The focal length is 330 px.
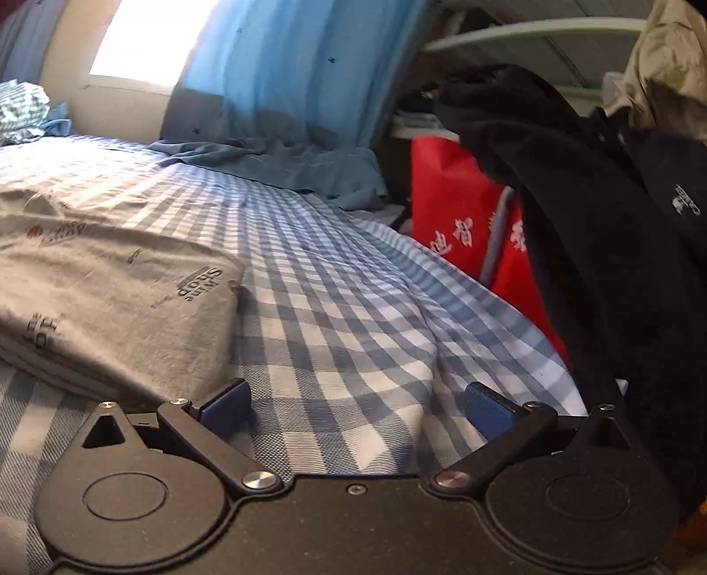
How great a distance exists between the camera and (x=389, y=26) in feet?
3.593

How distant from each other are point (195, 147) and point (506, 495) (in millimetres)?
1245

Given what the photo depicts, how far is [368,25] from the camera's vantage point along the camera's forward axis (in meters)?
1.102

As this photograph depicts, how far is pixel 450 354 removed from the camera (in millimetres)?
288

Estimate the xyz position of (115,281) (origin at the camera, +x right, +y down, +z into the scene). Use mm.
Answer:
(-150, -14, 165)

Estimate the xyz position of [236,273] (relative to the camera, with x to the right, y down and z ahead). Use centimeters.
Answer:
(-8.7, -2.3, 22.5)

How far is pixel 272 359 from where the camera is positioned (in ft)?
0.610

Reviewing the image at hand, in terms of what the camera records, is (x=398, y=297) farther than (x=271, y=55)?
No

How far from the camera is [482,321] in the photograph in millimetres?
381

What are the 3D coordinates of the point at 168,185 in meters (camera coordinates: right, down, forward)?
(-0.357, -0.225, 0.521)

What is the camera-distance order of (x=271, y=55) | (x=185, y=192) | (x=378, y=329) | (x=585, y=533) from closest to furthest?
(x=585, y=533), (x=378, y=329), (x=185, y=192), (x=271, y=55)

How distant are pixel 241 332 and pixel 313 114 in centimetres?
140.1

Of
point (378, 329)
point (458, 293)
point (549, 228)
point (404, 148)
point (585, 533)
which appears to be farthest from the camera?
point (404, 148)

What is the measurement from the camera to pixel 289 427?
144 millimetres

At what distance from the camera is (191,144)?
95.6cm

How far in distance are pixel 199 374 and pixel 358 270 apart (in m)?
0.314

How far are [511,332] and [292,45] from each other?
57.30 inches

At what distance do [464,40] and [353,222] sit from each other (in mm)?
976

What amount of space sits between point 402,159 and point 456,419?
1445 millimetres

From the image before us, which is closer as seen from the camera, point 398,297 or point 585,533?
point 585,533

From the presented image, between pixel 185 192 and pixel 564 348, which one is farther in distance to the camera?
pixel 185 192

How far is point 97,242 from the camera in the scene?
0.186 meters

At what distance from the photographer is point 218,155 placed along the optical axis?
947mm
